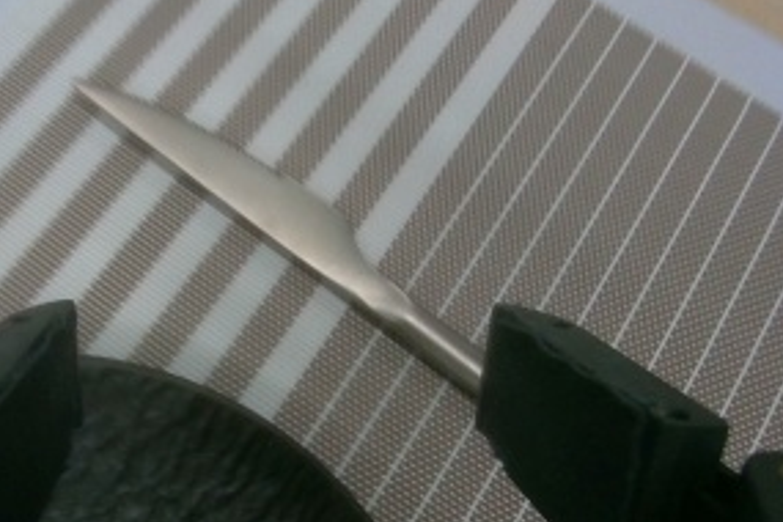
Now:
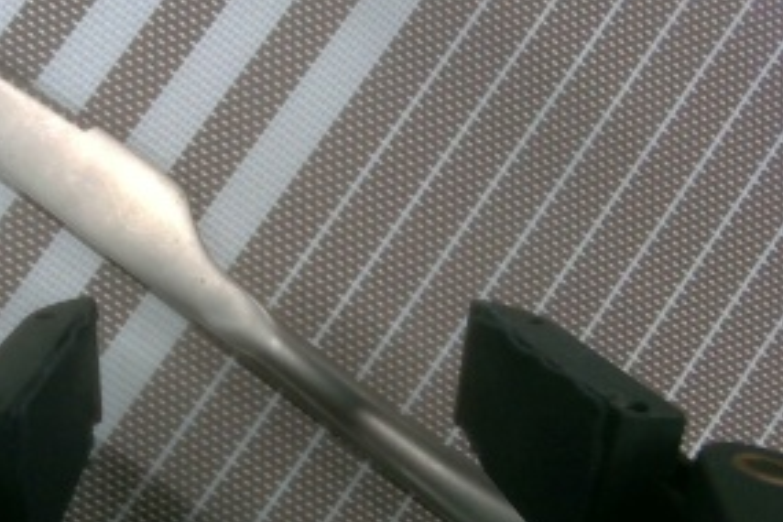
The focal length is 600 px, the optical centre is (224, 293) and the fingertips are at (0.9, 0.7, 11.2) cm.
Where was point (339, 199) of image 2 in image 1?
[444, 224]
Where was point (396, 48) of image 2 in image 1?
[474, 130]
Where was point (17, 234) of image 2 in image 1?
[231, 245]
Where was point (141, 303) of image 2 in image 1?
[315, 291]
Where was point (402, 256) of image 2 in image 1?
[491, 263]
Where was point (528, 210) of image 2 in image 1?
[576, 232]
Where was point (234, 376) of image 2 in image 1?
[381, 343]
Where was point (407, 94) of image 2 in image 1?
[484, 159]
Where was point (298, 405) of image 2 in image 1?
[427, 363]
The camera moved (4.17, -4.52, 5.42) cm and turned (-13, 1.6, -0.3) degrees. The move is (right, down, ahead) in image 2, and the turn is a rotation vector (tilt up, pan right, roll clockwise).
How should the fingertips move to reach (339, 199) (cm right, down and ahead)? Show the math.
Same point in image 1: (444, 224)
Lens distortion: small
Without the rotation = (444, 224) rotated by (13, -1.6, 0.3) degrees = (437, 82)
Shift in y = 82 - 199 = -117 px
Pixels from centre = 82 - 293 = -211 px
Depth = (focal length * move down - pixels from centre * move ahead) / shift = (600 * (-4.52) - (-211) * 5.42) / (-117) = (-2712 - (-1143.62)) / (-117) = -1568.38 / (-117) = 13.4 cm
Right of the camera = (x - centre x) * depth / focal length = (339 - 224) * 13.4 / 600 = 2.6 cm
Down from the camera = (y - centre y) * depth / focal length = (199 - 293) * 13.4 / 600 = -2.1 cm
Offset = (right, down, depth) - fingertips = (2.6, -2.1, 13.4) - (0.9, 0.7, 11.2) = (1.7, -2.8, 2.2) cm
Would the fingertips close on that exact spot? no
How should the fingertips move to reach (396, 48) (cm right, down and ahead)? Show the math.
Same point in image 1: (474, 130)
Lens distortion: small
Without the rotation = (474, 130) rotated by (13, -1.6, 0.3) degrees = (478, -24)
Shift in x = 478 - 396 = 82 px
Pixels from centre = 478 - 224 = 254 px
Depth = (focal length * move right - pixels from centre * move ahead) / shift = (600 * 4.17 - 254 * 5.42) / 82 = (2502 - 1376.68) / 82 = 1125.32 / 82 = 13.7 cm
Right of the camera = (x - centre x) * depth / focal length = (396 - 224) * 13.7 / 600 = 3.9 cm
Down from the camera = (y - centre y) * depth / focal length = (48 - 293) * 13.7 / 600 = -5.6 cm
Offset = (right, down, depth) - fingertips = (3.9, -5.6, 13.7) - (0.9, 0.7, 11.2) = (3.0, -6.3, 2.5) cm
Would the fingertips close on that exact spot? no
